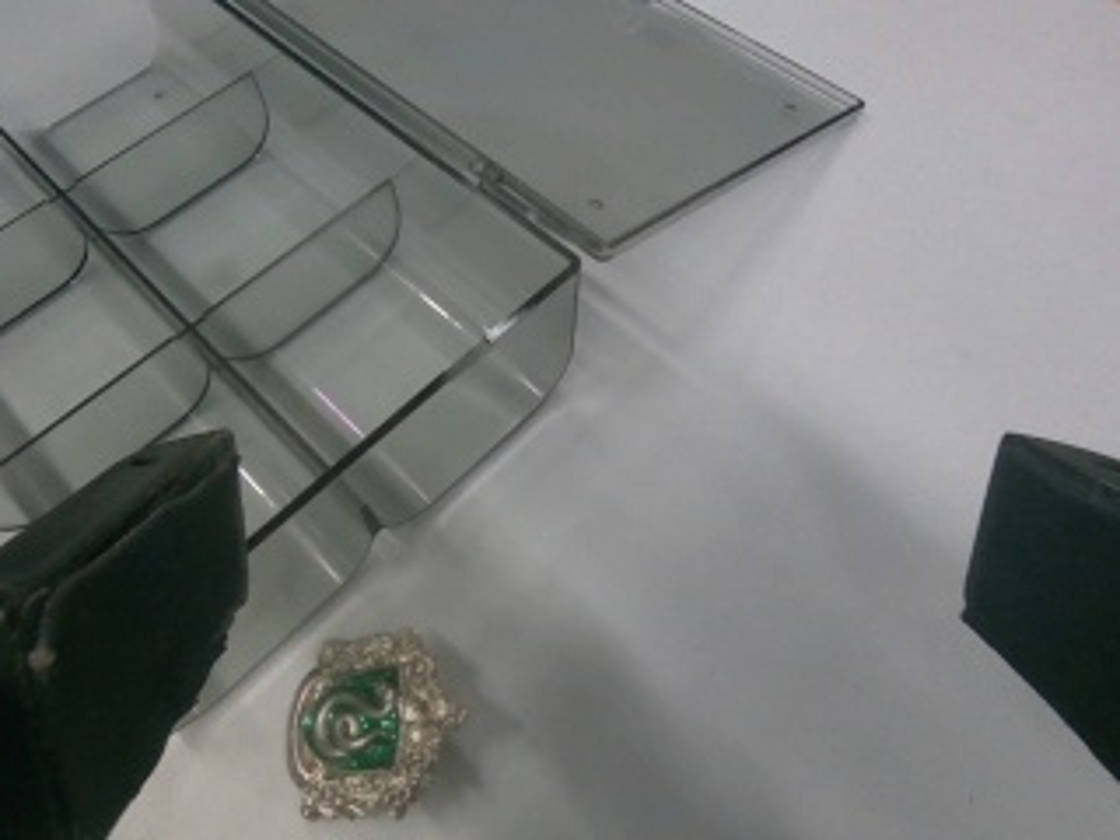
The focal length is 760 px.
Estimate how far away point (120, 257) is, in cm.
20.4
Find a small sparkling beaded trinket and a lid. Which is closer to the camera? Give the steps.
Small sparkling beaded trinket: at (376, 715), depth ≈ 14.5 cm
Lid: at (603, 106), depth ≈ 23.0 cm
Compare the depths: 14.5 < 23.0
Closer: small sparkling beaded trinket
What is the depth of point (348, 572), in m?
0.162
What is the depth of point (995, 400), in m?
0.181
